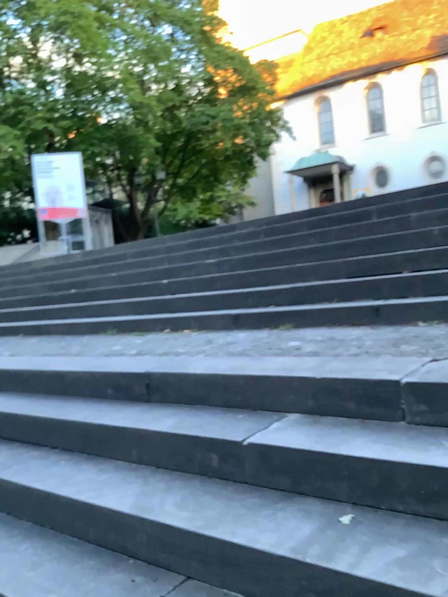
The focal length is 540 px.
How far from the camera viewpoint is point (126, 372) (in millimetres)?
2642

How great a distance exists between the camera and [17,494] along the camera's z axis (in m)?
2.11

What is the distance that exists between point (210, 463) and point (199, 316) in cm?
270

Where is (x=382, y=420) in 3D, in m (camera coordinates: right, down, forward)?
(0.53, 0.40, 1.81)

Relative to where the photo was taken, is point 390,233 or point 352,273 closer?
point 352,273

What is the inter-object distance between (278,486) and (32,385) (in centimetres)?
191

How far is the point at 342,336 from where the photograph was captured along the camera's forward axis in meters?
2.86

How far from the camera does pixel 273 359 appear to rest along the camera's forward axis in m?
2.45

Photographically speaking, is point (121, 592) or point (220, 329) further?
point (220, 329)

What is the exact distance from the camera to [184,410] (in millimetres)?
2293

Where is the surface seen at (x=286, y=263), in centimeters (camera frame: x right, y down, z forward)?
(56, -31, 487)

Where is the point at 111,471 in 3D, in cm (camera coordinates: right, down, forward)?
(-43, 66, 208)

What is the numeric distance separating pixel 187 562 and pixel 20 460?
1129 millimetres

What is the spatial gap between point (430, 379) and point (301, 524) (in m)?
0.64

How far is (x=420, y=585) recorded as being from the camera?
114 centimetres

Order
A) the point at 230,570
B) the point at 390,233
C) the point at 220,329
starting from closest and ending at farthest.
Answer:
1. the point at 230,570
2. the point at 220,329
3. the point at 390,233

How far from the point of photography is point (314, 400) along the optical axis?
1991 millimetres

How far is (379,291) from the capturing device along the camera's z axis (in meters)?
3.75

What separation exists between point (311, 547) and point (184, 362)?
1.37m

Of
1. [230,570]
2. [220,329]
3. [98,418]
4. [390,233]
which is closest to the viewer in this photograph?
[230,570]

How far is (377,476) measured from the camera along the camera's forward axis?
4.96ft

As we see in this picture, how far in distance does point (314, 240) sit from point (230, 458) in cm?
336
